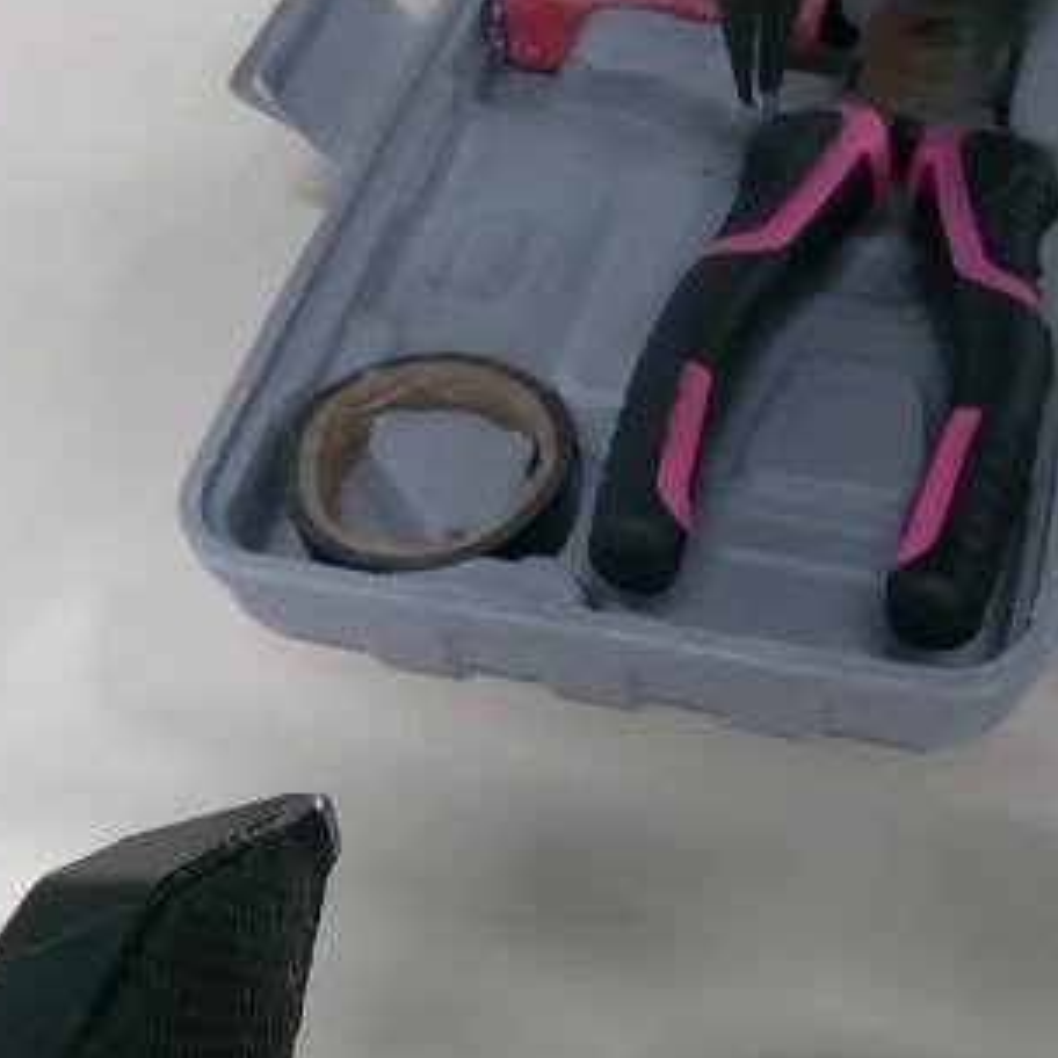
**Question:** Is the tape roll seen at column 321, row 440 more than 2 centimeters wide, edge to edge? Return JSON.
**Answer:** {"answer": true}

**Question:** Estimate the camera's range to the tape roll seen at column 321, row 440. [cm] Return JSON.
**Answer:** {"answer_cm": 20.4}

